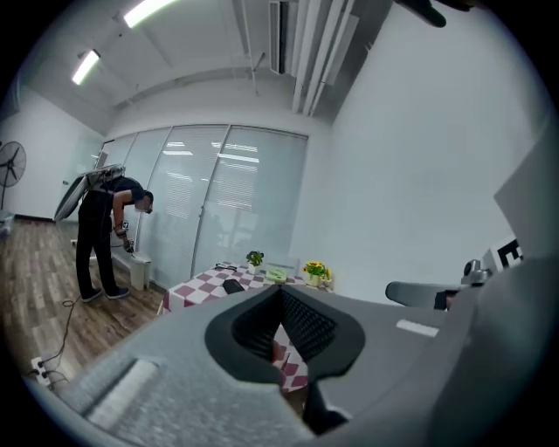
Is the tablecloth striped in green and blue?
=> No, it's checkered in dark red and white.
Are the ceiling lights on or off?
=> On.
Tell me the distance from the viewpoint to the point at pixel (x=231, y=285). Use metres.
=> 0.52
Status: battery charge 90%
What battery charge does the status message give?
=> The status message gives a battery charge of 90%.
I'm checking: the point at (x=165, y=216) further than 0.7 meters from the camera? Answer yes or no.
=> yes
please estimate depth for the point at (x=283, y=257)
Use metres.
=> 1.37
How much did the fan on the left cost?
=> I can't tell the fan's price from the photo.
